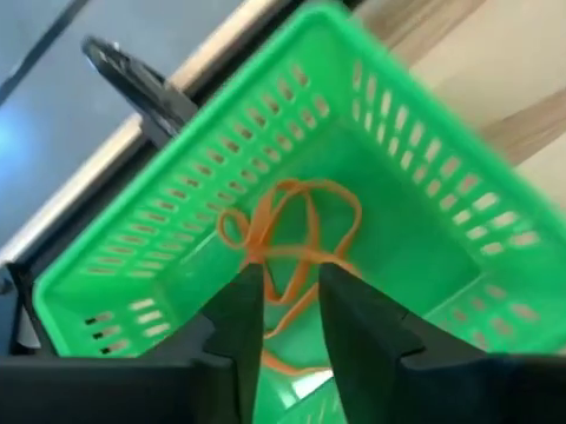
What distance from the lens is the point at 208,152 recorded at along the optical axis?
136 mm

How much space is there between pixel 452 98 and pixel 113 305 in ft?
0.543

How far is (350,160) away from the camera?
163 millimetres

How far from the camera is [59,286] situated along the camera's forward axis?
142 mm

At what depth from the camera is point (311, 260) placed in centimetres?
16.0

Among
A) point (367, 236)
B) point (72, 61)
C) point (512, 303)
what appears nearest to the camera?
point (512, 303)

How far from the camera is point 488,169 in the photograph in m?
0.099

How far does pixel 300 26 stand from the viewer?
117 millimetres

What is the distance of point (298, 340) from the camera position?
6.42 inches

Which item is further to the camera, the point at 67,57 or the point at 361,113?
the point at 67,57

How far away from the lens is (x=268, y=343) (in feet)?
0.545

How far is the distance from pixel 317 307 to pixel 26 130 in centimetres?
162.0

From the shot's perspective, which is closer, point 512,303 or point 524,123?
point 512,303

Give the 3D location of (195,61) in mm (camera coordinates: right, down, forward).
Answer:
(-42, -72, 181)

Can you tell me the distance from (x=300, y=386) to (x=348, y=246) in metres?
0.063

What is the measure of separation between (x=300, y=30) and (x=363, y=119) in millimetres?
45

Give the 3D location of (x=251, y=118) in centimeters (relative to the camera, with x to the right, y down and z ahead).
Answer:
(-1.1, -3.3, 13.6)

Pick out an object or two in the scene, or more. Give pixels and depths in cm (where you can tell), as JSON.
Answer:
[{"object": "green basket", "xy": [376, 224], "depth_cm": 15.9}, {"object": "orange band", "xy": [289, 252]}]
